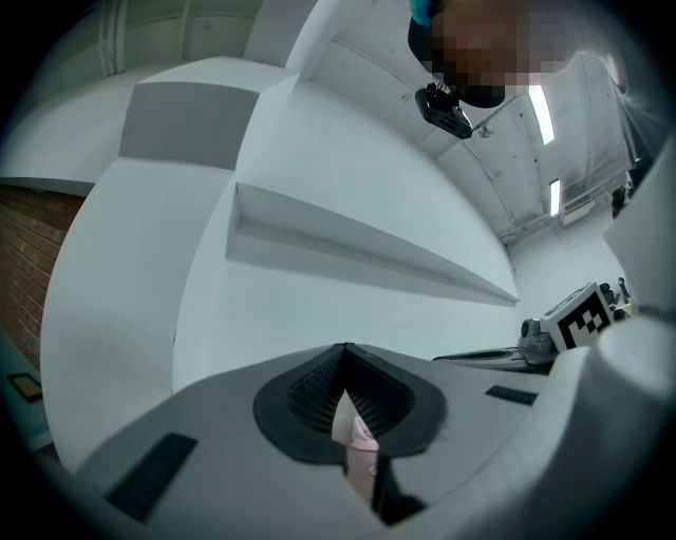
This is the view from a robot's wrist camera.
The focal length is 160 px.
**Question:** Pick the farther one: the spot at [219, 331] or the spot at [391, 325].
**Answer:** the spot at [391, 325]

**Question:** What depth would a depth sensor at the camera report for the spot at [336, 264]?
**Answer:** 22.6 inches

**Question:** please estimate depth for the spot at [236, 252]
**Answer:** 16.6 inches

